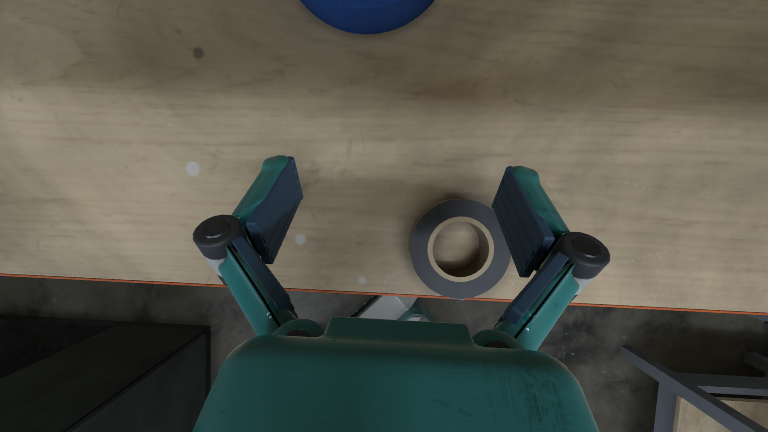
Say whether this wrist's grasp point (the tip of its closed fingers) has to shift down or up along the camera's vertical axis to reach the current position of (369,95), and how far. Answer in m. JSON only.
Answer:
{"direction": "up", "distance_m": 0.063}

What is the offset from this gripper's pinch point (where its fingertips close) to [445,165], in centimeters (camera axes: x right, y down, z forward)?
(3.5, -1.7, 5.1)

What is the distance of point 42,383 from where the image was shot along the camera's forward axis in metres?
0.800

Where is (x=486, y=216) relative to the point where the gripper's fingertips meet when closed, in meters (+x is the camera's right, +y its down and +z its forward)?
(0.056, 0.017, 0.034)

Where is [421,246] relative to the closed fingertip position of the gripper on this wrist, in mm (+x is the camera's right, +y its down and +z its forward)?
(16, 36, 36)

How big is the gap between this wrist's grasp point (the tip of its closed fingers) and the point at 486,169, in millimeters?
82

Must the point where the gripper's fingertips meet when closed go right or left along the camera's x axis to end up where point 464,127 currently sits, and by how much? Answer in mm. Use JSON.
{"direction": "right", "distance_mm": 47}

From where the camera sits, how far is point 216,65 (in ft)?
0.610

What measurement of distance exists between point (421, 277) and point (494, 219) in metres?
0.057

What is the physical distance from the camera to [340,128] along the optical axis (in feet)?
0.612

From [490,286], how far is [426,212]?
0.061 m

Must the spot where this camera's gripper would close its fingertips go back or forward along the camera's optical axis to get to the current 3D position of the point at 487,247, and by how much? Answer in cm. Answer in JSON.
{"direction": "forward", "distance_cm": 3.8}

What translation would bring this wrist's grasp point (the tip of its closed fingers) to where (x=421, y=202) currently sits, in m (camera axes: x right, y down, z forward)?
(0.019, 0.008, 0.053)

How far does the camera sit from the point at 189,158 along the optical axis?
0.190 metres

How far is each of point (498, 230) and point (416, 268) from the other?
5.5cm

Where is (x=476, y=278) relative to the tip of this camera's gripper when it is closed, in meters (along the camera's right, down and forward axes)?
(0.050, 0.056, 0.037)

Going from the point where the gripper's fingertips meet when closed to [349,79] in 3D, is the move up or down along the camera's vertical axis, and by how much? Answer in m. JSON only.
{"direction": "up", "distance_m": 0.074}

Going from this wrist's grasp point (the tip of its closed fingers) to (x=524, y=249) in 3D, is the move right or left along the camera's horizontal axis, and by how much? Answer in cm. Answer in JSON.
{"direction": "right", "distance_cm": 4.7}

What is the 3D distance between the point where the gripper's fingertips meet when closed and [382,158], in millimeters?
57

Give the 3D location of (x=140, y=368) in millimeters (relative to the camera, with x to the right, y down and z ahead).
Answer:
(-777, 487, 885)
